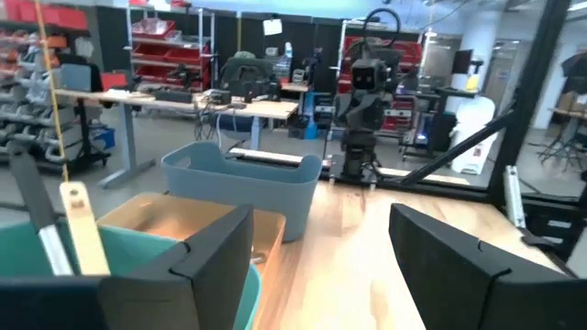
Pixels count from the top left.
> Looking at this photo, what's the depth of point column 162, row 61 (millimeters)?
I'd say 4969 mm.
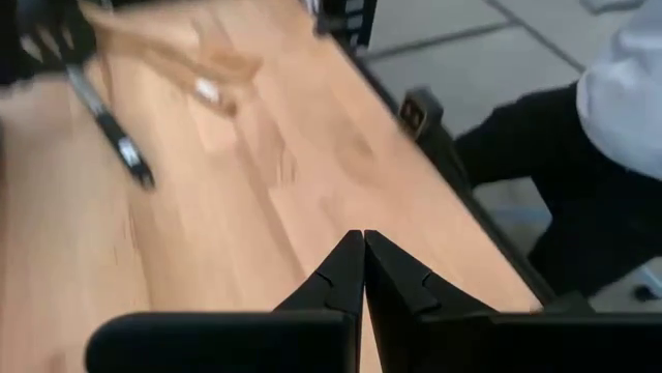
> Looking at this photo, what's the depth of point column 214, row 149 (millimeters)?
I'd say 404 mm.
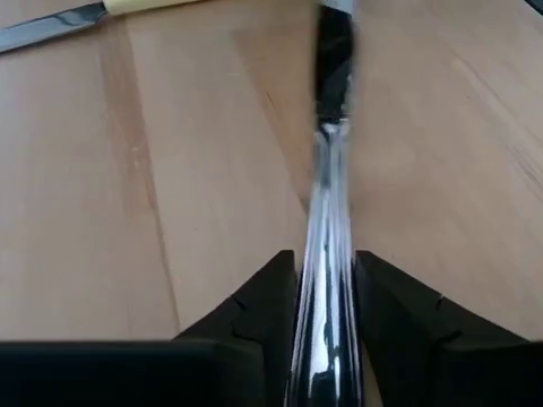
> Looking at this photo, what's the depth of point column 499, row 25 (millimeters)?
I'd say 136 mm.
